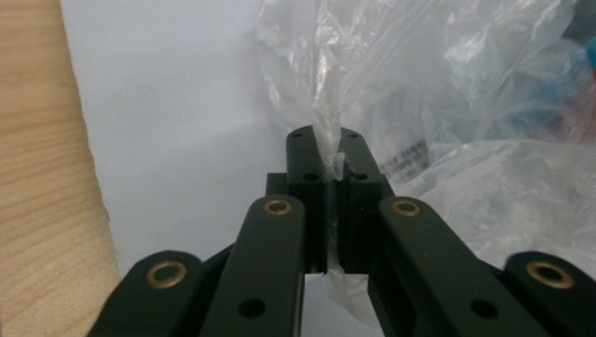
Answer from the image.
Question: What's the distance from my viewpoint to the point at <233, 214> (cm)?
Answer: 13.7 cm

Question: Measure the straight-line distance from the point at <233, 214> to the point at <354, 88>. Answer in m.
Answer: 0.076 m

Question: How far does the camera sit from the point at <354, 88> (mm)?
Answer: 153 mm

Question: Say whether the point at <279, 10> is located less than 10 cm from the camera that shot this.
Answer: No

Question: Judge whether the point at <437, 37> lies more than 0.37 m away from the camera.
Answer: No

